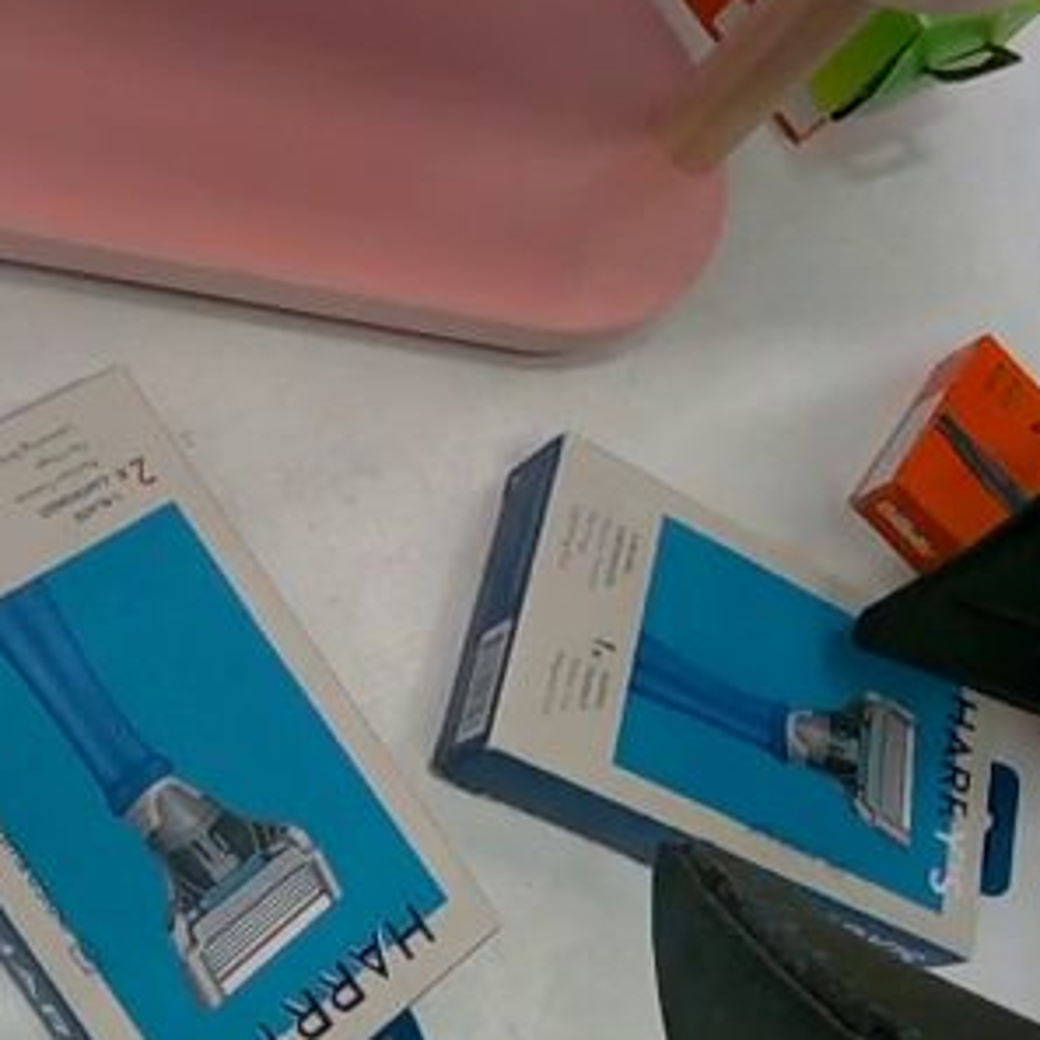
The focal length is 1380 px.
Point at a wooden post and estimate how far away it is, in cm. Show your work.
Pixel: (796, 22)
Opposite edges: (725, 35), (787, 97)
Size in pixels = √((787 - 725)² + (97 - 35)²) = 88 px
Physical size ≈ 2.9 cm
Depth = focal length × physical size / size in pixels = 1380 × 2.9 / 88 = 45.5 cm
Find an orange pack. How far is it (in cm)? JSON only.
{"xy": [982, 439], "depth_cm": 52.9}
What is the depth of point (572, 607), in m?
0.420
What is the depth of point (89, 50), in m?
0.406
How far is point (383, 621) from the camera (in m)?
0.430
